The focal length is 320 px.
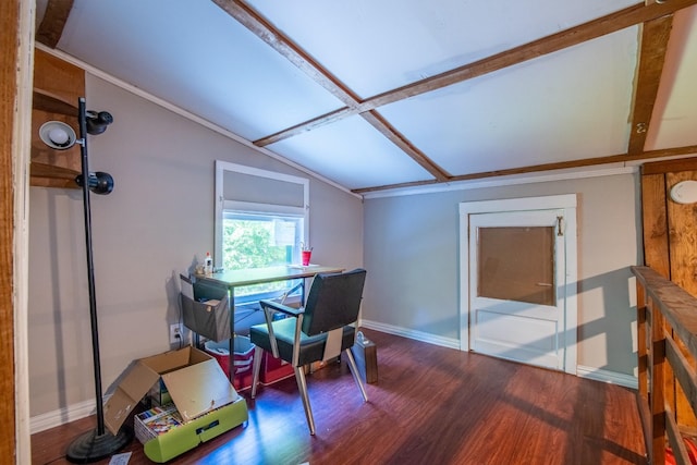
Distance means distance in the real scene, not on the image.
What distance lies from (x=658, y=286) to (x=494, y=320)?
5.70 feet

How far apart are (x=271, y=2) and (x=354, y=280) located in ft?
5.02

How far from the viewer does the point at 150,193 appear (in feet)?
7.68

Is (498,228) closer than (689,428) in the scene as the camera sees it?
No

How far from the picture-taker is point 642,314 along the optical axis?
2.26 metres

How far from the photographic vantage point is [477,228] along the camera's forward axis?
3.25 metres

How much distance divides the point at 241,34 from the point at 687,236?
3220 millimetres

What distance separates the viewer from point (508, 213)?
10.1 ft

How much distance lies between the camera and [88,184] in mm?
1748

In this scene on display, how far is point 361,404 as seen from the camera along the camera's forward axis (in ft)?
7.33

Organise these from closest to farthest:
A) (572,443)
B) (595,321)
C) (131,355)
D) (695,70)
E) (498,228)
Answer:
(695,70), (572,443), (131,355), (595,321), (498,228)

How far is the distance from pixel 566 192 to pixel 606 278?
0.77 metres

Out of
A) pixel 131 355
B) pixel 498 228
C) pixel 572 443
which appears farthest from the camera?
pixel 498 228

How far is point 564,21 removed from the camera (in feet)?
4.49

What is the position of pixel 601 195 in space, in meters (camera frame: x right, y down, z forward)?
(2.08, -0.30, 2.65)

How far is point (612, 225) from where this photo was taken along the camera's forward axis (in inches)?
103

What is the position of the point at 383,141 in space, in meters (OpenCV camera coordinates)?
(0.29, -0.75, 2.63)

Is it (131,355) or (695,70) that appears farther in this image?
(131,355)

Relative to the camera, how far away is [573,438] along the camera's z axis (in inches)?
73.8

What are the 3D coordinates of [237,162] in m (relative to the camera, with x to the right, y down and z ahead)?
(-0.99, -0.62, 2.89)

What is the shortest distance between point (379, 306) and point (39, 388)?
3061 millimetres

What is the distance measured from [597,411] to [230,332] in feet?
8.21

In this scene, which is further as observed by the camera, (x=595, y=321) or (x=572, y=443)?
(x=595, y=321)
